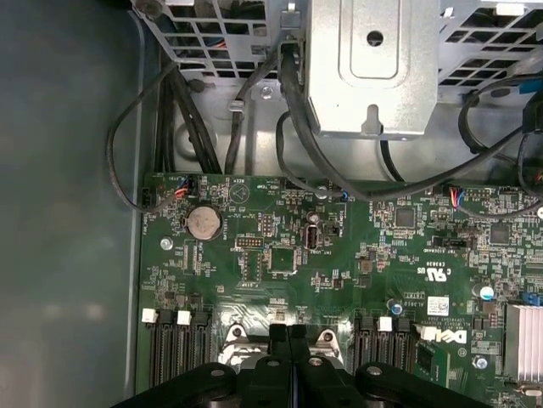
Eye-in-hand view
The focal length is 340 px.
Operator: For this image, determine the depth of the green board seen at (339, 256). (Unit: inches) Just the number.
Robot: 8.1
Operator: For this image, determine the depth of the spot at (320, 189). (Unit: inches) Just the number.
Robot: 8.0
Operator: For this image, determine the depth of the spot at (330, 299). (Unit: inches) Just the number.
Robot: 8.1
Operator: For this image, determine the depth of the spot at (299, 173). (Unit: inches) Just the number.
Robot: 8.6
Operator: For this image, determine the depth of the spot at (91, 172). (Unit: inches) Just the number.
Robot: 6.2
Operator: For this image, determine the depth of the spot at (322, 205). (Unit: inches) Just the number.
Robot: 8.1
